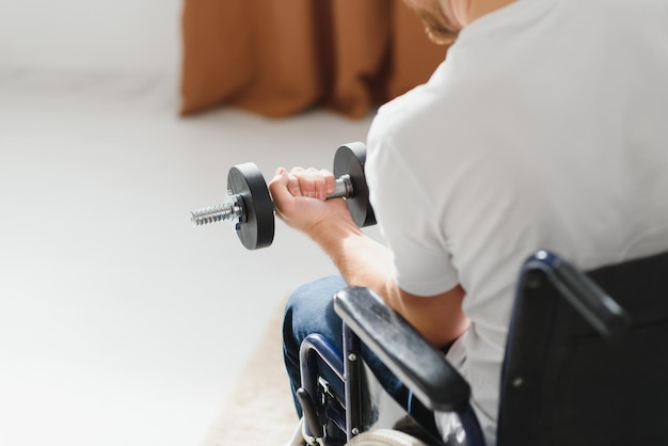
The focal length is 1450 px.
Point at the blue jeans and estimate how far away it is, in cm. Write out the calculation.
Location: (330, 327)
Endpoints: (290, 297), (402, 407)
Span in pixels = √((402 − 290)² + (407 − 297)²) = 157 px
Physical span ≈ 24.5 cm
Depth = focal length × physical span / span in pixels = 1450 × 24.5 / 157 = 226.3 cm
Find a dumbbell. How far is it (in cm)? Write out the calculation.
Location: (260, 204)
Endpoints: (192, 221), (365, 180)
Span in pixels = √((365 − 192)² + (221 − 180)²) = 178 px
Physical span ≈ 28.5 cm
Depth = focal length × physical span / span in pixels = 1450 × 28.5 / 178 = 232.2 cm
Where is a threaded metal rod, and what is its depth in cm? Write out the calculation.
Location: (237, 208)
Endpoints: (190, 219), (350, 185)
Span in pixels = √((350 − 190)² + (219 − 185)²) = 164 px
Physical span ≈ 26.2 cm
Depth = focal length × physical span / span in pixels = 1450 × 26.2 / 164 = 231.6 cm
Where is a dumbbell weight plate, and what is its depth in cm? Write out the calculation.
Location: (252, 206)
Endpoints: (243, 163), (260, 247)
Span in pixels = √((260 − 243)² + (247 − 163)²) = 86 px
Physical span ≈ 13.4 cm
Depth = focal length × physical span / span in pixels = 1450 × 13.4 / 86 = 225.9 cm
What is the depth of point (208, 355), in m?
3.04
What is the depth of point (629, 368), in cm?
182.8
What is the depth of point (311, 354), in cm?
222.7
